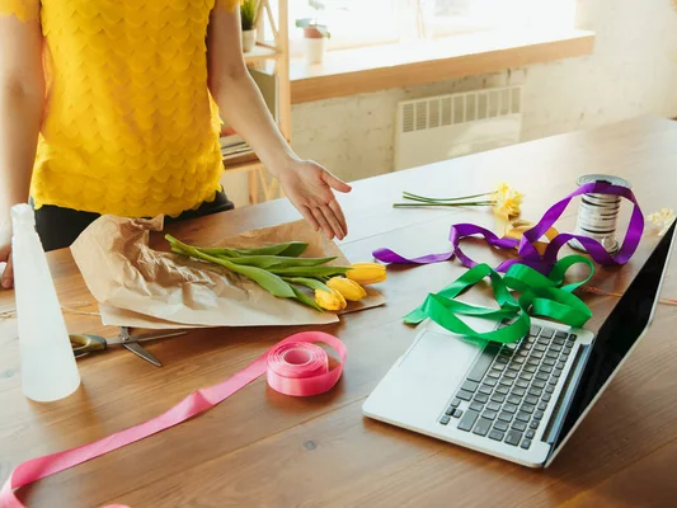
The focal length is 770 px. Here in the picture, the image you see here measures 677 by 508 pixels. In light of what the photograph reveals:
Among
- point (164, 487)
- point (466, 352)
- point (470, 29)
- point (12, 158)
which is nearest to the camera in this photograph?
point (164, 487)

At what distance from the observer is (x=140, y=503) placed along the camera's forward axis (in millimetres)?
790

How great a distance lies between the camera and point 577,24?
12.2 feet

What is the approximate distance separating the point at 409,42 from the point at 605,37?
3.56 ft

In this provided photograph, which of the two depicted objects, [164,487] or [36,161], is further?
[36,161]

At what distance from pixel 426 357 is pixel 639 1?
3458 millimetres

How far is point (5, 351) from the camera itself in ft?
3.47

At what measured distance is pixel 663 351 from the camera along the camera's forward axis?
108 cm

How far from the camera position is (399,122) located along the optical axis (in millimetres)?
3228

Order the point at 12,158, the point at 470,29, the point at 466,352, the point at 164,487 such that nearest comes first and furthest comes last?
the point at 164,487 < the point at 466,352 < the point at 12,158 < the point at 470,29

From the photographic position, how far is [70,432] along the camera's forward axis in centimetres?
89

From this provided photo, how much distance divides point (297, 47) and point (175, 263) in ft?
6.95

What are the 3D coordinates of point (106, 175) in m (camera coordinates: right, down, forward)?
(-0.45, -0.15, 1.46)

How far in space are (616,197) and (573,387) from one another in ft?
1.62

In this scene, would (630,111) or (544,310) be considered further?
(630,111)

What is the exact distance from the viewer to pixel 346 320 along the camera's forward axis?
3.77ft

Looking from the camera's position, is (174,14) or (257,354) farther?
(174,14)

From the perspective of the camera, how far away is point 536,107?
3.74 metres

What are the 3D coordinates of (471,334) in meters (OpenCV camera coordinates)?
(0.19, 0.11, 1.07)

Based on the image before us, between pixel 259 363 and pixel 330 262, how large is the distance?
30 centimetres

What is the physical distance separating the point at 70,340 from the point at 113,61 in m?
0.58

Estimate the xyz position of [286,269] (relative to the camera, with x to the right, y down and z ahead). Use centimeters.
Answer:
(-8, 3, 122)

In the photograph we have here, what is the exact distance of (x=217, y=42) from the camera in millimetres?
1523
